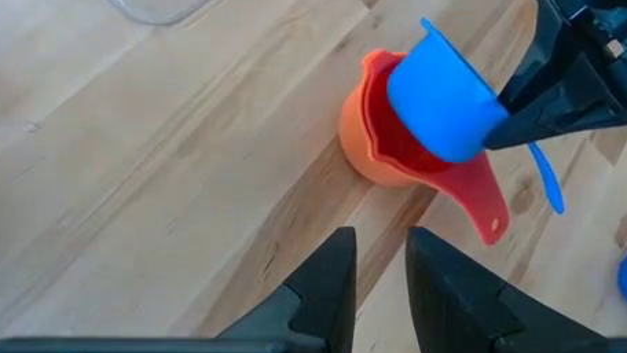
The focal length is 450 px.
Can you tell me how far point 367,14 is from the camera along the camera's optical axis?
351mm

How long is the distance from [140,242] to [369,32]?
22.5 cm

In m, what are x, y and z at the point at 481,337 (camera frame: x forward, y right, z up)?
(0.061, 0.024, -0.023)

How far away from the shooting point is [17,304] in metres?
0.25

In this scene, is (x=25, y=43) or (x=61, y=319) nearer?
(x=61, y=319)

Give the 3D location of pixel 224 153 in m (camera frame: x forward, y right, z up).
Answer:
(0.295, -0.057, 0.015)

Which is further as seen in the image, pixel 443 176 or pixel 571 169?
pixel 571 169

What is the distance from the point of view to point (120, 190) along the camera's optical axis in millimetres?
273

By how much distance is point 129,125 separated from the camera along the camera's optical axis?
28.1 cm

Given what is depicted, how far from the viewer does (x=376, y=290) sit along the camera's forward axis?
0.31 m

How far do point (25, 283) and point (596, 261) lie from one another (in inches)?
16.58

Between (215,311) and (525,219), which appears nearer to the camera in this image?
(215,311)

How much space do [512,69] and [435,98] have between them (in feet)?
0.66

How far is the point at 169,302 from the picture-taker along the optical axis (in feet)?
0.88

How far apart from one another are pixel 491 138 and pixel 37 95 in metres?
0.26

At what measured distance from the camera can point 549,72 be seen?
0.21 m

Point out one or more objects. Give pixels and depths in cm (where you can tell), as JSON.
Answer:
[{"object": "orange cup", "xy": [363, 146]}, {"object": "red cup", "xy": [381, 95], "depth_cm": 26.4}, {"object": "blue cup", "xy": [444, 95], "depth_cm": 22.7}]

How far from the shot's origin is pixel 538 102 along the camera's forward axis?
20.6cm
